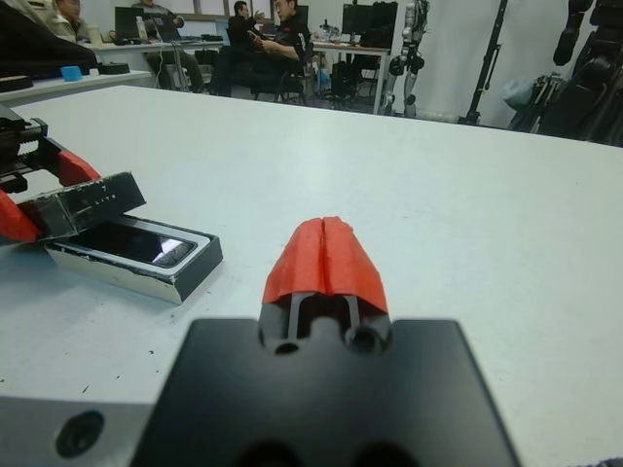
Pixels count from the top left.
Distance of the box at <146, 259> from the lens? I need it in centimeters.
18.7 centimeters.
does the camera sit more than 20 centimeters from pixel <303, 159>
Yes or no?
Yes.
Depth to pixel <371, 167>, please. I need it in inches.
16.1 inches.
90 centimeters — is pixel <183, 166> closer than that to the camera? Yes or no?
Yes.
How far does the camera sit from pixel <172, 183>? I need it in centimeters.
33.2 centimeters.
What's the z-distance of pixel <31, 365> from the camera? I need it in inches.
5.7 inches.
